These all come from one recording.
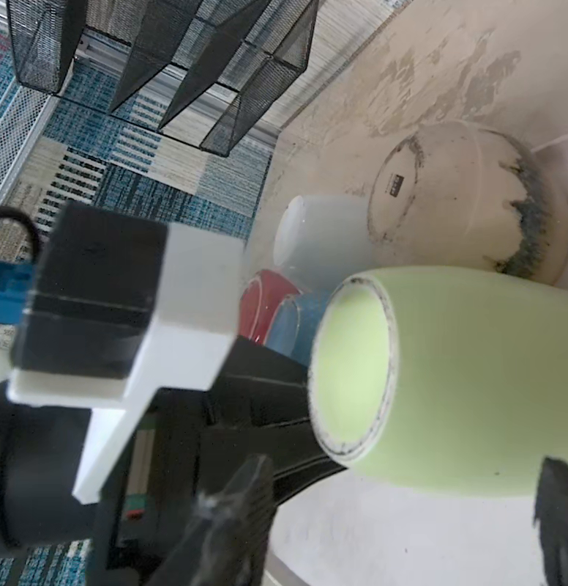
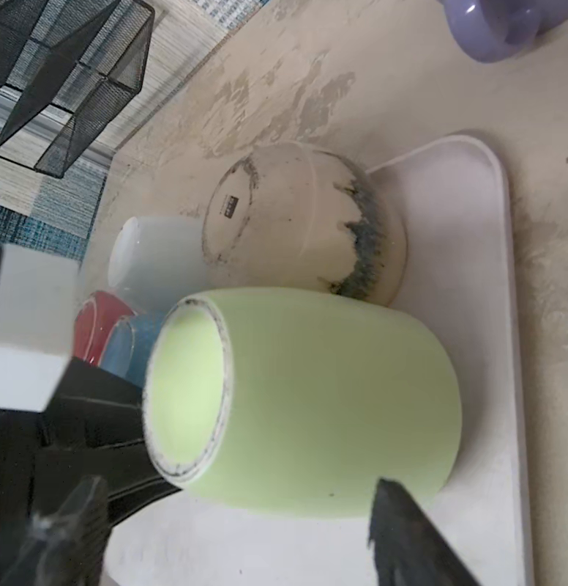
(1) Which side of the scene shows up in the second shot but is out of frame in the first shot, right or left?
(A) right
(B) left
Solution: A
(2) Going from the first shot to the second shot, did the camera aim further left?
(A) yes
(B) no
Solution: B
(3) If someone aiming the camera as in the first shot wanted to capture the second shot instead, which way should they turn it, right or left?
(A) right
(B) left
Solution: A
